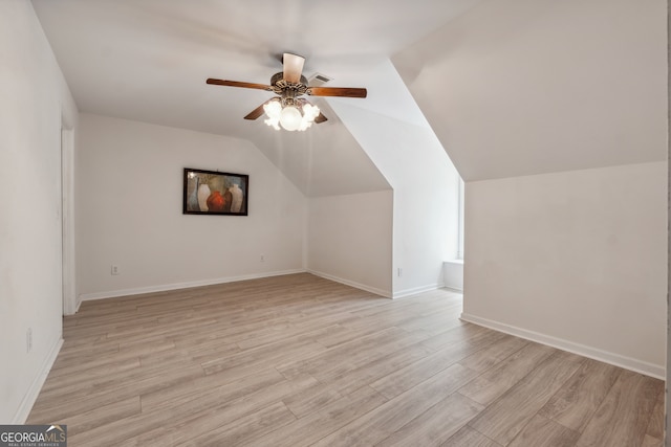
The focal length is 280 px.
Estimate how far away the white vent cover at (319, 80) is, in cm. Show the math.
Edges: (308, 79), (330, 81)
Real size ≈ 21.6 cm
Size in the image = sqrt((330 - 308)^2 + (81 - 79)^2) = 22 px
Depth = focal length * real size / size in the image = 280 * 21.6 / 22 = 274.9 cm
